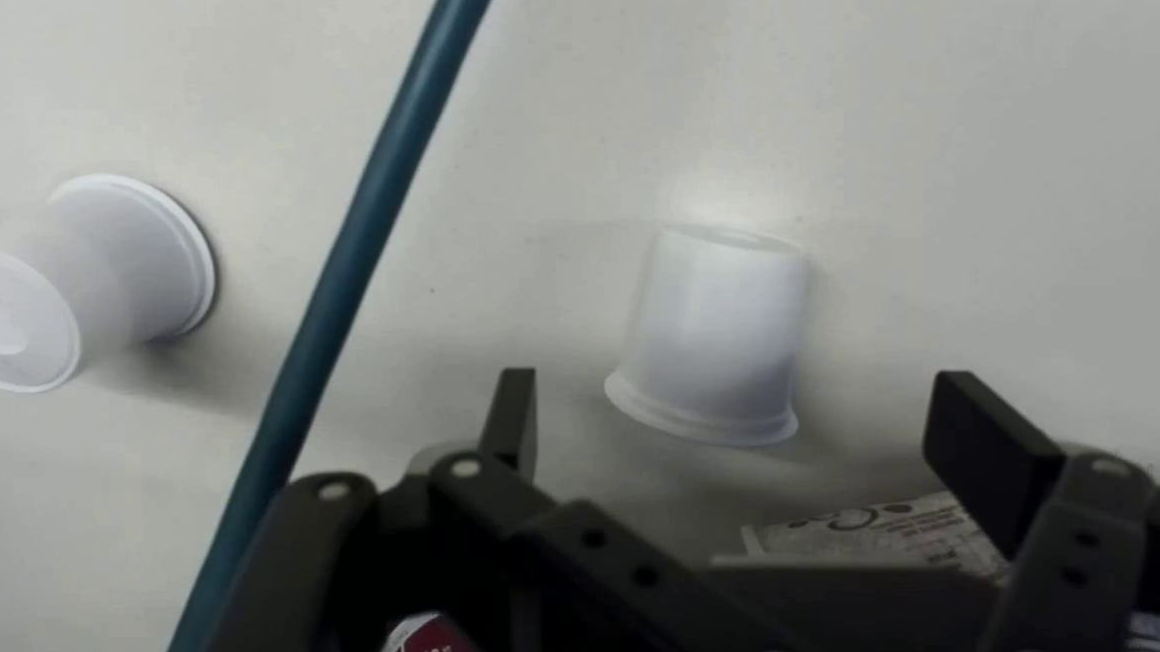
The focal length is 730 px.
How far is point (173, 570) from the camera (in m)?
0.265
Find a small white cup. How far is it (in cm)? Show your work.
Pixel: (718, 333)
Opposite edges: (627, 323), (800, 348)
Apparent size = sqrt((800 - 627)**2 + (348 - 323)**2) = 175 px
Real size ~ 4.3 cm
Depth = focal length * real size / apparent size = 730 * 4.3 / 175 = 17.9 cm
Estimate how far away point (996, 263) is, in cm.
19.6
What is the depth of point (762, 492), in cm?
23.3
